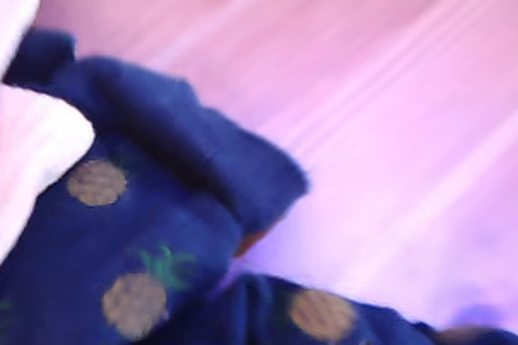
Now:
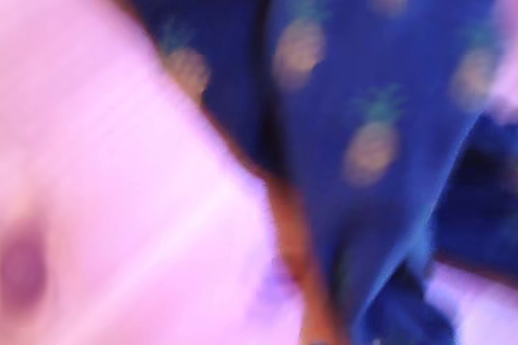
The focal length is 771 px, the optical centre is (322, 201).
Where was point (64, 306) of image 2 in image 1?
out of view
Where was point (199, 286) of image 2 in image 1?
hidden
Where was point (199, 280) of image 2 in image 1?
hidden
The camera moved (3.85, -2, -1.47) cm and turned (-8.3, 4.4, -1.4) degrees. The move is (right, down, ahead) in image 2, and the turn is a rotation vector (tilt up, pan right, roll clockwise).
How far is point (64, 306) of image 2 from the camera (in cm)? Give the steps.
Same point in image 1: out of view, so can't triangulate
Depth: about 24.6 cm
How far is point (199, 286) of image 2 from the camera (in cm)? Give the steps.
Same point in image 1: hidden, so can't triangulate
Depth: about 25.6 cm
